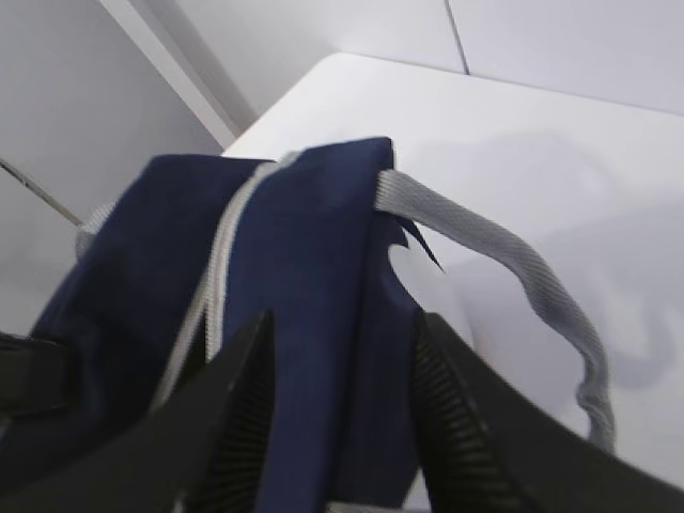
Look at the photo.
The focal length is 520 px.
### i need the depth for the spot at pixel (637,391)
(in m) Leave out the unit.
0.312

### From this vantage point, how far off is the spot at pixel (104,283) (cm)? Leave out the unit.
22.2

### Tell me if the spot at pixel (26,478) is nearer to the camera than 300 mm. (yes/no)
Yes

